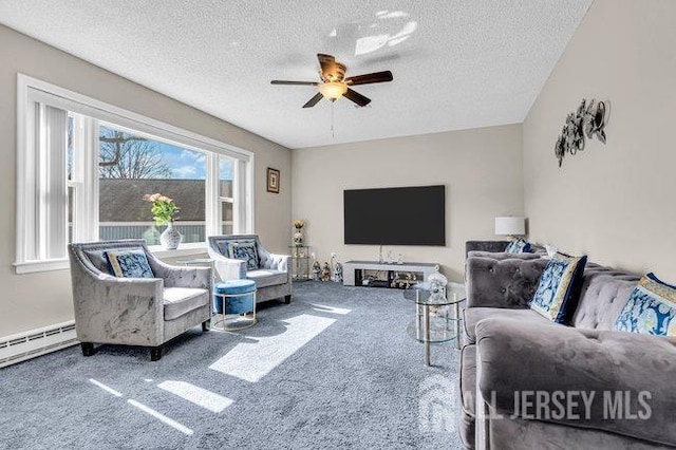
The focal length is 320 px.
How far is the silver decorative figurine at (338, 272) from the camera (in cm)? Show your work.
Edges: (338, 262), (338, 282)
Physical size ≈ 37.0 cm
Size in pixels = 282 - 262 = 20 px
Depth = focal length · physical size / size in pixels = 320 · 37.0 / 20 = 592.0 cm
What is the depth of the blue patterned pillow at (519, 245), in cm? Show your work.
Edges: (505, 248), (531, 248)
Physical size ≈ 27.6 cm
Size in pixels = 531 - 505 = 26 px
Depth = focal length · physical size / size in pixels = 320 · 27.6 / 26 = 339.7 cm
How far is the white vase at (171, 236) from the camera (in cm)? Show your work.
Edges: (171, 221), (171, 249)
Physical size ≈ 33.5 cm
Size in pixels = 249 - 221 = 28 px
Depth = focal length · physical size / size in pixels = 320 · 33.5 / 28 = 382.9 cm
